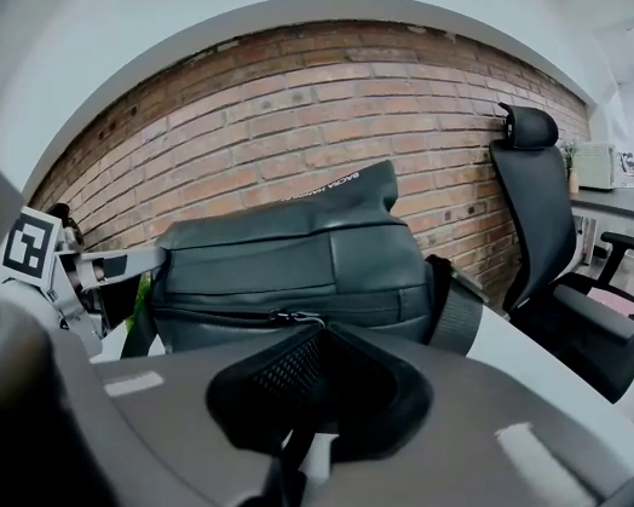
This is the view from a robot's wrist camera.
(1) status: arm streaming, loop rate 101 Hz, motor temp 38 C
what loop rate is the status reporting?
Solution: 101 Hz
(2) Identify the one closer to the camera: point [165, 236] or point [323, 208]. Answer in a sentence.
Solution: Comparing point [165, 236] with point [323, 208], the nearer to the camera is point [323, 208].
(3) Where along the depth axis is the bag at [294, 255], counting from the camera? Answer in a sentence.
Solution: The picture puts the bag at [294, 255] at a depth of 121 millimeters.
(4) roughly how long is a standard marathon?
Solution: About 42.2 km
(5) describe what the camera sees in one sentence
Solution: A dark leather-look bag lies in front of a brick wall, with black gripper fingers reaching toward it and a black office chair off to the right.
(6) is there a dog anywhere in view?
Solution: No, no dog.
(7) What's the length of the vector from point [366, 297] to the bag at [294, 255]? Answer in a sentence.
Solution: The distance from point [366, 297] to the bag at [294, 255] is 53 millimeters.
(8) please estimate depth for point [366, 297]
Answer in a sentence.
Solution: The z-distance from the camera to point [366, 297] is 100 millimeters.
